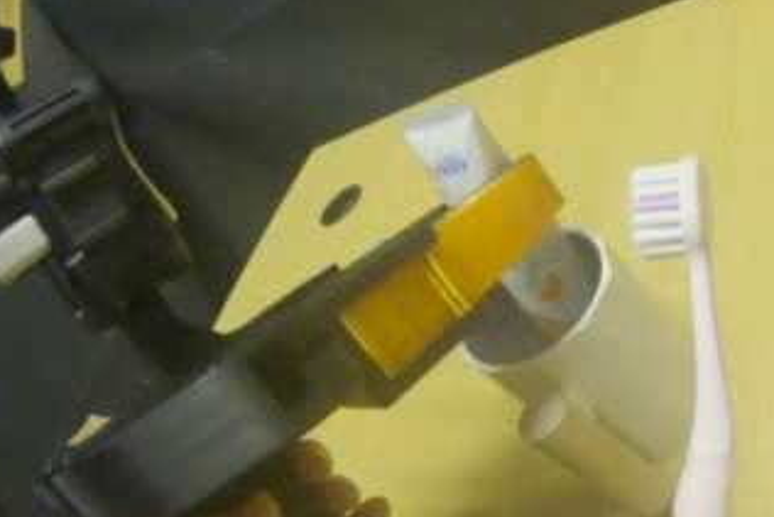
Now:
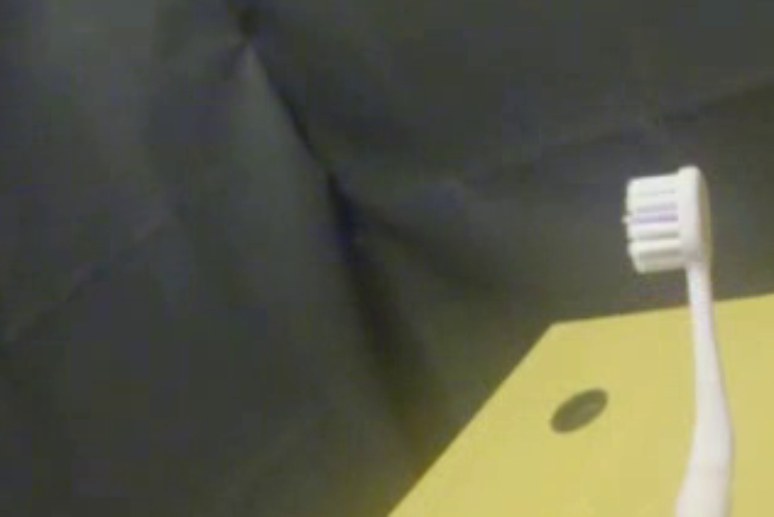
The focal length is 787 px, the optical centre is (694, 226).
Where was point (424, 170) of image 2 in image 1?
[179, 47]
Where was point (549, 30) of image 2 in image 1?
out of view
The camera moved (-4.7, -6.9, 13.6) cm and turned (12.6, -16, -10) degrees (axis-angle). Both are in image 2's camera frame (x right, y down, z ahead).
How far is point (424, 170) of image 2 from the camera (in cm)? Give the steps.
Match in image 1: (179, 47)
Lens distortion: too large to triangulate
Depth ≈ 85.8 cm
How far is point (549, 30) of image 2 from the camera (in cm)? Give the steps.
Match in image 1: out of view, so can't triangulate
Depth ≈ 68.9 cm
